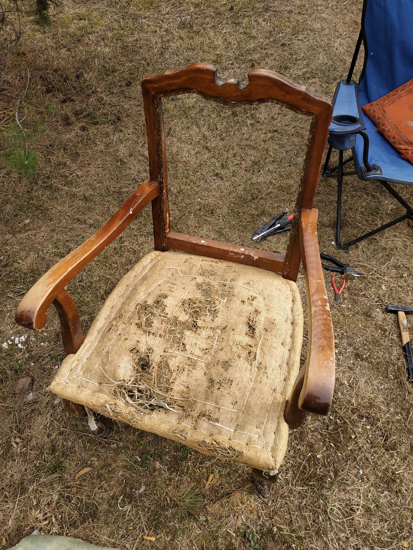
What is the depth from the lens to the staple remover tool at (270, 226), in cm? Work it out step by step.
Edge pixels: (256, 241), (293, 215)
Real size across the line of sight ≈ 33.8 cm
Apparent size = √((293 − 256)² + (241 − 215)²) = 45 px
Focal length ≈ 340 px
Depth = focal length × real size / apparent size = 340 × 33.8 / 45 = 255.4 cm
